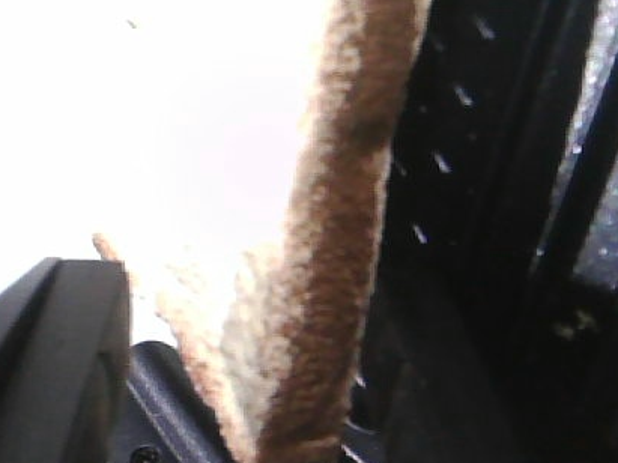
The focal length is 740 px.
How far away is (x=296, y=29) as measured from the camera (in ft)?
0.33

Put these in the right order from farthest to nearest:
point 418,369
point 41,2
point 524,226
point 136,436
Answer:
point 41,2 > point 136,436 > point 524,226 > point 418,369

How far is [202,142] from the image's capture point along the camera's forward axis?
124 millimetres

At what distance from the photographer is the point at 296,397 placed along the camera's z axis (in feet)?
0.35

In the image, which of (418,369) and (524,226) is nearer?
(418,369)

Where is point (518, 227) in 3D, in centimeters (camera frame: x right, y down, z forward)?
(3.2, -0.1, 11.6)

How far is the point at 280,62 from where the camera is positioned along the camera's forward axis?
10.3 centimetres

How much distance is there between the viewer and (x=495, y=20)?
0.367ft

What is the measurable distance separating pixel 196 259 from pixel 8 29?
0.38 meters

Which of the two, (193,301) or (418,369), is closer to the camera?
(418,369)

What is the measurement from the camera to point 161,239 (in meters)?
0.14

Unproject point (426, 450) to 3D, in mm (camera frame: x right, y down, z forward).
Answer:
(12, 23, 84)

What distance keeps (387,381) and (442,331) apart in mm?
10

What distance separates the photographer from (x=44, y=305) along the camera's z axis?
0.10 m

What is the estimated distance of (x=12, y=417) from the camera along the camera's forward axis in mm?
82

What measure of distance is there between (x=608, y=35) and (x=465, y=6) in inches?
0.93

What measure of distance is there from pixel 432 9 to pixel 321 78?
3.3 cm

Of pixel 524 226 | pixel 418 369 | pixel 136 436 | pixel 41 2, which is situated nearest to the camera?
pixel 418 369

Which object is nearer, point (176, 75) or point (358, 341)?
point (358, 341)

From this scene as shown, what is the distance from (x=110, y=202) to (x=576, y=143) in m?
0.10

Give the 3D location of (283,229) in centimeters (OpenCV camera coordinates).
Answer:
(-0.4, 0.0, 10.2)

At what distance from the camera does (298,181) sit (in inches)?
3.94

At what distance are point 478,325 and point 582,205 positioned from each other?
1.10 inches
